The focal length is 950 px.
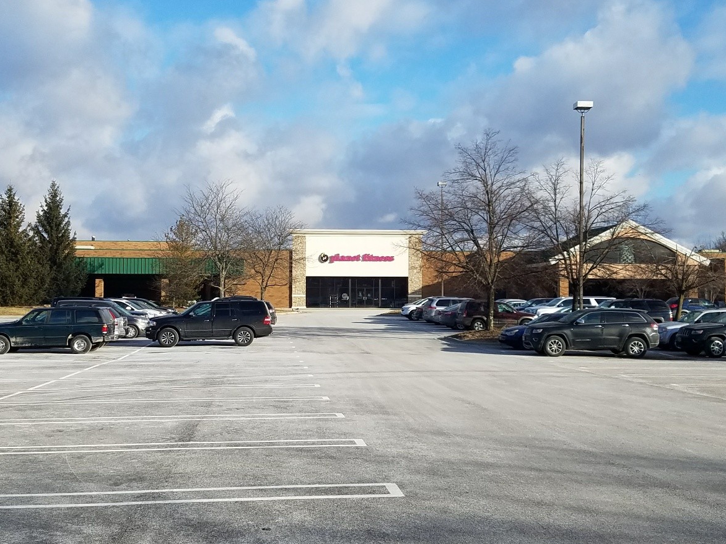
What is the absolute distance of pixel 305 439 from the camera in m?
11.7

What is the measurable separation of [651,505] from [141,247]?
70.7 meters

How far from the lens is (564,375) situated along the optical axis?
21.2 metres

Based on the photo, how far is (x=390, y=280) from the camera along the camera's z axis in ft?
259

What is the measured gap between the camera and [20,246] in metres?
58.8

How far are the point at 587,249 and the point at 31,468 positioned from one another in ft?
98.1

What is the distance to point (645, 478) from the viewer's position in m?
9.27

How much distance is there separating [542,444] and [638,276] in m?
39.0

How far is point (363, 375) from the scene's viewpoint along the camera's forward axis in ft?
69.4

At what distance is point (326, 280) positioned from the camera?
7784 centimetres

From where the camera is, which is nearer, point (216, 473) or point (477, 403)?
point (216, 473)

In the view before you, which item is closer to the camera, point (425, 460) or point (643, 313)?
point (425, 460)

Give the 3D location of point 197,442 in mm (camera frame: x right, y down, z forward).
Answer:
(-1995, 2056, 11591)

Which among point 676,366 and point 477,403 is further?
point 676,366

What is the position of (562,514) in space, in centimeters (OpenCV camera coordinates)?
(162, 197, 778)

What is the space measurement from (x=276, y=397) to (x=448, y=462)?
6.75 meters

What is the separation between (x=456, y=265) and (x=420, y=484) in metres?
27.8

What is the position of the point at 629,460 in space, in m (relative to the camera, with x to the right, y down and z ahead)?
(2.87, 2.03, 10.28)

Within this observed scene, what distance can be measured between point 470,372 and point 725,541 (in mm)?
14881

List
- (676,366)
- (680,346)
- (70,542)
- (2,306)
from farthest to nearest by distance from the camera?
(2,306) > (680,346) > (676,366) > (70,542)

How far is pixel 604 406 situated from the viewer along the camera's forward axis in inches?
604

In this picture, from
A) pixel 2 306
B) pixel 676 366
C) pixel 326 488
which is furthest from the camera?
pixel 2 306

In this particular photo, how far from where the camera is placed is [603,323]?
92.5ft
